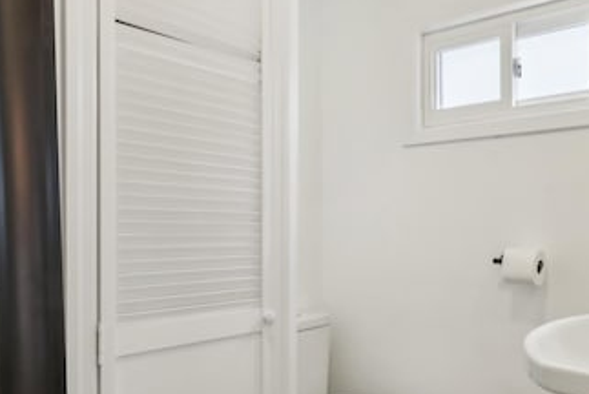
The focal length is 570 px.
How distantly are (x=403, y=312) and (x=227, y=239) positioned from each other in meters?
1.01

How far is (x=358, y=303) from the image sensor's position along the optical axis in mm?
2399

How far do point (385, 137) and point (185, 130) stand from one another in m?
1.09

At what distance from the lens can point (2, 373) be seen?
3.68 ft

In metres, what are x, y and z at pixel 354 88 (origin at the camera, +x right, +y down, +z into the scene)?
(0.27, -0.46, 2.45)

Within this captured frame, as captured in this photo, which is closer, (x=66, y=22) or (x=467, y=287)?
(x=66, y=22)

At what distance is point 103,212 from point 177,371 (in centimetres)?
43

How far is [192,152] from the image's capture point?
146 centimetres

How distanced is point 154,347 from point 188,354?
0.10 m

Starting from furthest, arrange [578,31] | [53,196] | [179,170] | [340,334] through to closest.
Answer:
[340,334] → [578,31] → [179,170] → [53,196]

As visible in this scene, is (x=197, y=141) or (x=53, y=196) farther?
(x=197, y=141)

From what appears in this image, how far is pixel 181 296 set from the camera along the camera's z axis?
143cm

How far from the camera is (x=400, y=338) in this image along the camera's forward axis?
7.37ft

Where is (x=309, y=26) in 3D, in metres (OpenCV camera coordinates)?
(0.08, -0.76, 2.58)

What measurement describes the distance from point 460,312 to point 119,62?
1444mm

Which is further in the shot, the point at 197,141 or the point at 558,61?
the point at 558,61

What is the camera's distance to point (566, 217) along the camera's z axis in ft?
5.92

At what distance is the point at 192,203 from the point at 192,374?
1.40ft

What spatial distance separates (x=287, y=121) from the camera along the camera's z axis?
1.64 m

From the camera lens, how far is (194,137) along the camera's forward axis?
146 centimetres

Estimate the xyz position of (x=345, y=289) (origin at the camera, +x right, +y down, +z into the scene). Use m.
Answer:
(0.23, 0.40, 2.45)

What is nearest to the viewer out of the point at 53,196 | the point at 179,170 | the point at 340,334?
the point at 53,196

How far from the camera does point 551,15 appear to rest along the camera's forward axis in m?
1.93
